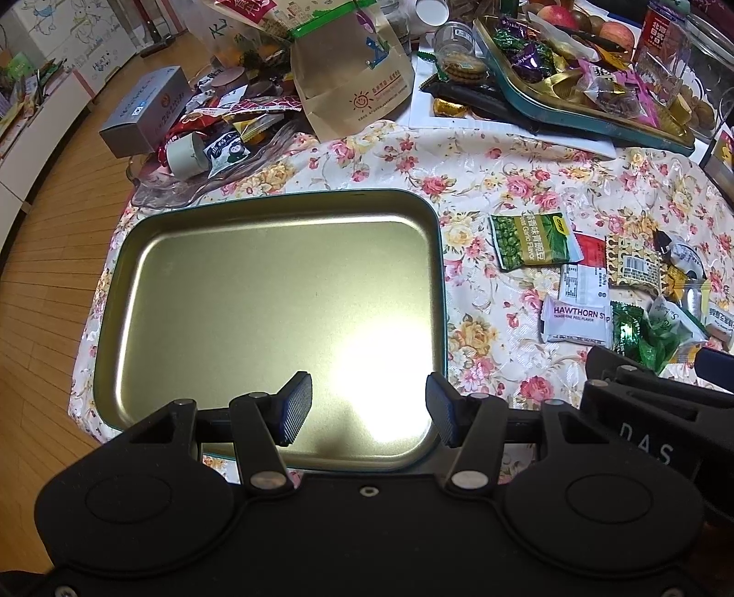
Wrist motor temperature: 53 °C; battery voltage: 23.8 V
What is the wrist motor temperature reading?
53 °C

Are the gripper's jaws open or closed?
The gripper is open, with a clear gap between its two fingers.

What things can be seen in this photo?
There is a gold-coloured tray, a floral tablecloth, many wrapped snacks, a paper bag, a small box, some jars, another tray full of snacks and fruit, and a black gripper.

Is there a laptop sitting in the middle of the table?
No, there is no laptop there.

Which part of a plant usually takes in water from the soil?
The roots

How far back from the lens is the spot at 385,553? Measure in cm. Round it. Say it as you would aloud.
Four centimetres

how far away is the grey box at 142,110 from the camera in this shot
Measure in cm. Round it. Say it as you would aloud.
Twenty-nine centimetres

